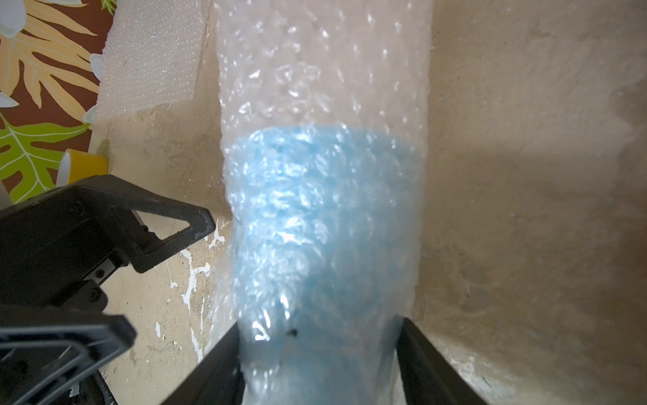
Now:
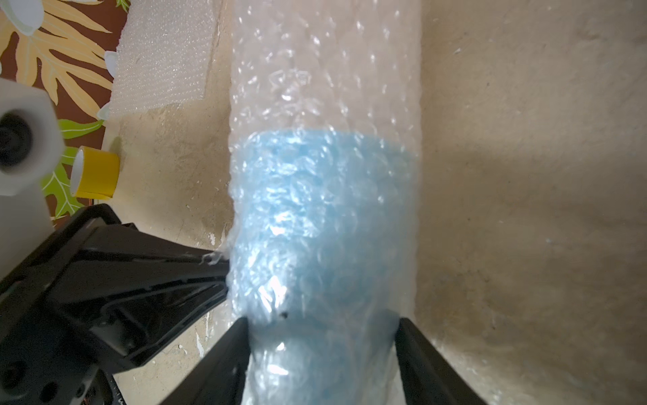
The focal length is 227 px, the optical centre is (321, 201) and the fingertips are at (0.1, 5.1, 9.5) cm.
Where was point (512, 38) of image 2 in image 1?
[478, 36]
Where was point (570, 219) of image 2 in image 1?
[530, 194]
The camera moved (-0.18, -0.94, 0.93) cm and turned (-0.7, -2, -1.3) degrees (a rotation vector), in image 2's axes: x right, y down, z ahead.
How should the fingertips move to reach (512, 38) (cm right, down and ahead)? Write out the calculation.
Same point in image 1: (478, 36)
Lens distortion: small
Without the rotation = (478, 36) rotated by (0.7, 2, 1.3) degrees = (495, 31)
Parallax in x = 495 - 512 = -17 px
Pixels from centre = 495 - 321 = 174 px
Depth = (focal length * move right - pixels from centre * move ahead) / parallax = (227 * (-0.18) - 174 * 0.93) / (-17) = (-40.86 - 161.82) / (-17) = -202.68 / (-17) = 11.9 cm
Right of the camera: about 10.0 cm
Down from the camera: about -8.0 cm
Offset = (right, down, depth) - fingertips = (10.0, -8.0, 11.9) - (0.1, 5.1, 9.5) = (9.9, -13.1, 2.4) cm
Between the fingers? no
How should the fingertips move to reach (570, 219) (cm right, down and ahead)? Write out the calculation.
Same point in image 1: (530, 194)
Lens distortion: small
Without the rotation = (530, 194) rotated by (0.7, 2, 1.3) degrees = (545, 196)
Parallax in x = 545 - 570 = -25 px
Pixels from centre = 545 - 321 = 224 px
Depth = (focal length * move right - pixels from centre * move ahead) / parallax = (227 * (-0.18) - 224 * 0.93) / (-25) = (-40.86 - 208.32) / (-25) = -249.18 / (-25) = 10.0 cm
Right of the camera = (x - centre x) * depth / focal length = (570 - 321) * 10.0 / 227 = 11.0 cm
Down from the camera = (y - centre y) * depth / focal length = (219 - 201) * 10.0 / 227 = 0.8 cm
Offset = (right, down, depth) - fingertips = (11.0, 0.8, 10.0) - (0.1, 5.1, 9.5) = (10.9, -4.3, 0.5) cm
Between the fingers? no
